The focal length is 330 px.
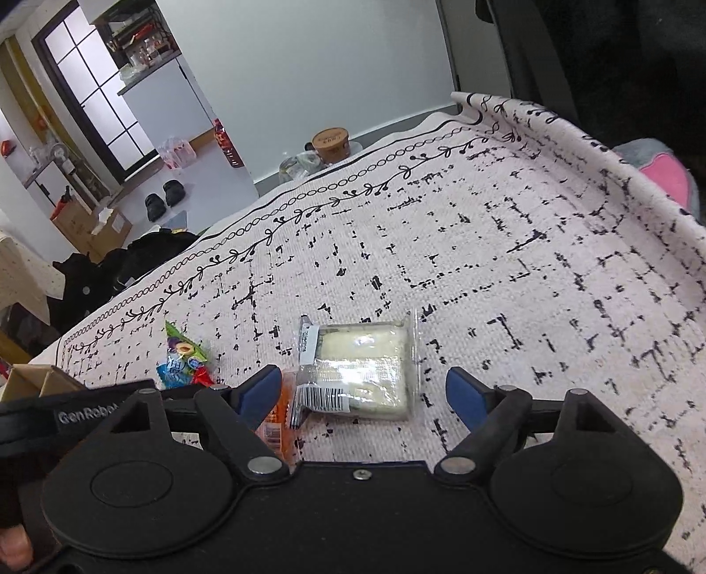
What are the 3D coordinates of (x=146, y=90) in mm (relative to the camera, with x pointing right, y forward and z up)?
(-1524, 1624, 1416)

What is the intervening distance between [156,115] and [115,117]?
0.77 meters

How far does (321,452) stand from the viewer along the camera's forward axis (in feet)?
0.57

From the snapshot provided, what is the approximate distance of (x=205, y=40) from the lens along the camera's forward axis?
796 mm

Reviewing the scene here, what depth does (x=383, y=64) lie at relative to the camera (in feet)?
3.40

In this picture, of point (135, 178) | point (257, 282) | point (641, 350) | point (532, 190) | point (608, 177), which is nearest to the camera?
point (641, 350)

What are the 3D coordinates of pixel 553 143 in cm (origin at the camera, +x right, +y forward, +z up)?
(15.8, 21.9, 12.2)

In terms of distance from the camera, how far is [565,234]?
0.19 meters

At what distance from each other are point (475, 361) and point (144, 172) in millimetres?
3141

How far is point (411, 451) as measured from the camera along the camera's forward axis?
159mm

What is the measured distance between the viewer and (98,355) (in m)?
0.31

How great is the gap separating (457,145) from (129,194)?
2845 millimetres

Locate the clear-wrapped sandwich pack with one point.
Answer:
(360,369)

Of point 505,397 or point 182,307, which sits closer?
point 505,397

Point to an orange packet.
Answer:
(276, 420)

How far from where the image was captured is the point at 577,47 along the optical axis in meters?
0.16

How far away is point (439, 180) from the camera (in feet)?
0.88

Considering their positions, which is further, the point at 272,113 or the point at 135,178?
the point at 135,178

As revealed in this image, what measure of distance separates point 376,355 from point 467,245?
0.10 m
